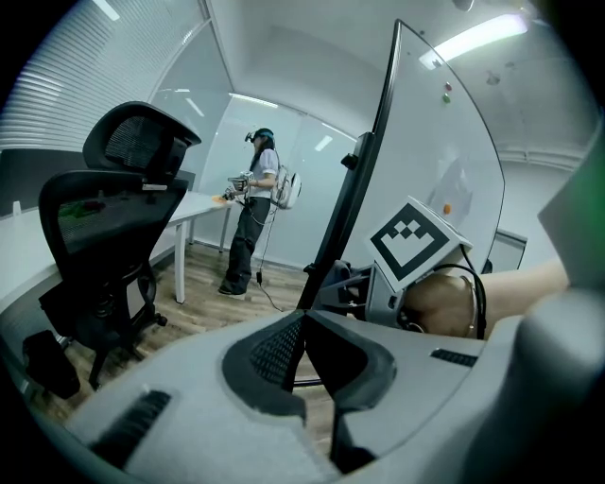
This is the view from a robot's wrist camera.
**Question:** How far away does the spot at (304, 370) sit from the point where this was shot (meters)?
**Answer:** Approx. 0.796m

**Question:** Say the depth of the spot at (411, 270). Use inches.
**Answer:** Approx. 3.9in

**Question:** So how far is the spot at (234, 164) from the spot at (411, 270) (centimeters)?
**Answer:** Approx. 226.9cm

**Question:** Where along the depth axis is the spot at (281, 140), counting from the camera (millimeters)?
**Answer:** Approx. 1802mm

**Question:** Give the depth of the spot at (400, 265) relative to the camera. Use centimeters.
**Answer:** Approx. 10.8cm

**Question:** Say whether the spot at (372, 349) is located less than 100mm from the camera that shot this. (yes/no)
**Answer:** Yes

